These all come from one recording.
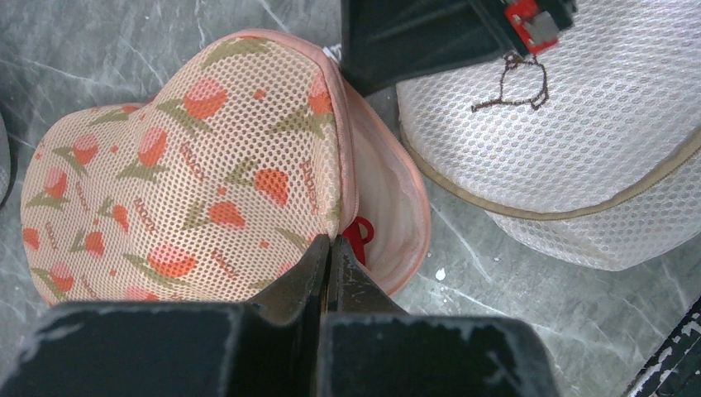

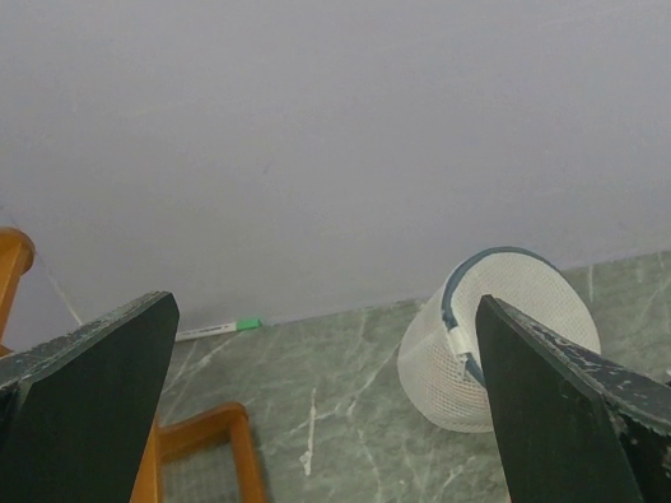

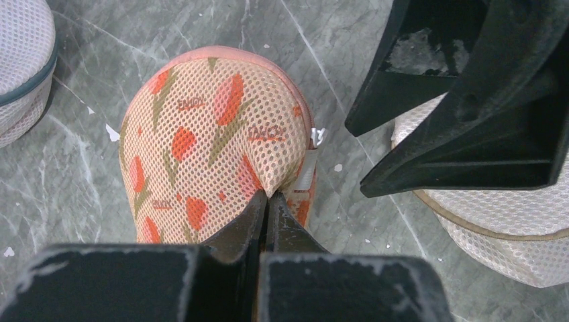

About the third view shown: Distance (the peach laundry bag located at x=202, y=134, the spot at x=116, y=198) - 18.1 centimetres
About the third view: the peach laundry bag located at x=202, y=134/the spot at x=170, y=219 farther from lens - the spot at x=170, y=219
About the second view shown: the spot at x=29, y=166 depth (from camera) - 61.5 centimetres
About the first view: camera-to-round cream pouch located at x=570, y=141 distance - 17.6 centimetres
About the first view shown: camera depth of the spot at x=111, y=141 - 22.8 centimetres
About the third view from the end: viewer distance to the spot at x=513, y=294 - 23.3 centimetres
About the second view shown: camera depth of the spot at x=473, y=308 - 47.7 centimetres
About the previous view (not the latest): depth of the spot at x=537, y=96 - 55.6 centimetres
